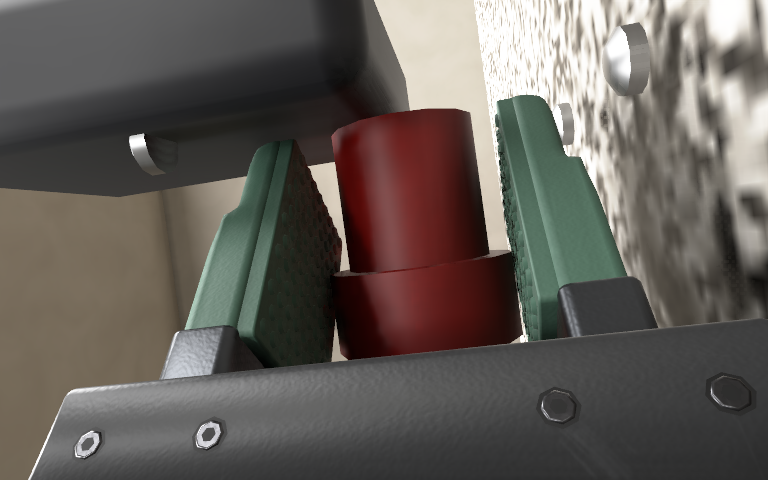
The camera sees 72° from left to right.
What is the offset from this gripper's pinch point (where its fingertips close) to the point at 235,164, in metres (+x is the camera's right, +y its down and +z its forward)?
(-0.048, -0.007, 0.018)

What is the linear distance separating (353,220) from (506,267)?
0.036m

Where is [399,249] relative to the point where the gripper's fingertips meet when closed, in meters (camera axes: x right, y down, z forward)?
(-0.003, 0.016, -0.018)

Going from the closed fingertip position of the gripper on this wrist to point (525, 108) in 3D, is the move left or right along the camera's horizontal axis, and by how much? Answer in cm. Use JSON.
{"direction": "right", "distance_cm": 2.2}

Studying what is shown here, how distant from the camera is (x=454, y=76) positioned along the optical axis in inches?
137.30

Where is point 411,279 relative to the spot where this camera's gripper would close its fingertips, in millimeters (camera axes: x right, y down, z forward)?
(-1, 22, -23)

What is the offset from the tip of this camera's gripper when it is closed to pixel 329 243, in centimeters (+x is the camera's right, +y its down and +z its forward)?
(-2.0, 1.5, 0.3)

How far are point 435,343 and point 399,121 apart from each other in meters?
0.047

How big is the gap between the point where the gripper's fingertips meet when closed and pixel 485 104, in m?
3.506

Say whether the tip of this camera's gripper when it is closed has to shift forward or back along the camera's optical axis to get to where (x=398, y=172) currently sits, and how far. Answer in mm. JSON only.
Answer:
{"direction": "back", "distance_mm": 18}

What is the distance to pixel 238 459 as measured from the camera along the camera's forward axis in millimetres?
65

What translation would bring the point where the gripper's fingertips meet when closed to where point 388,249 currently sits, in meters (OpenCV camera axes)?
(-0.005, 0.017, -0.017)

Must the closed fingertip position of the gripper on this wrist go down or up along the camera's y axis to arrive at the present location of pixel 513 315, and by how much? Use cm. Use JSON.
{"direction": "down", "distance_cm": 3.1}

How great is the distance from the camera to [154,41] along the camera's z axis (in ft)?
0.293

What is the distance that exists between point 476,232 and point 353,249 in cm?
2.8

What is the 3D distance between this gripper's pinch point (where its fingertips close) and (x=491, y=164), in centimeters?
344.4

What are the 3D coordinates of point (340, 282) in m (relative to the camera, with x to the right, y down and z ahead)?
(-0.010, 0.009, 0.117)

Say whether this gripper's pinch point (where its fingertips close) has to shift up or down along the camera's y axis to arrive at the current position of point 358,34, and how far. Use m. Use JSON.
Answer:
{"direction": "up", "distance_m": 0.020}

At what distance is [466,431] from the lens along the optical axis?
0.199ft

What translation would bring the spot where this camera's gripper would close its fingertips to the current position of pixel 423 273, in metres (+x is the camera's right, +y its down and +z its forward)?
(0.002, 0.021, -0.023)
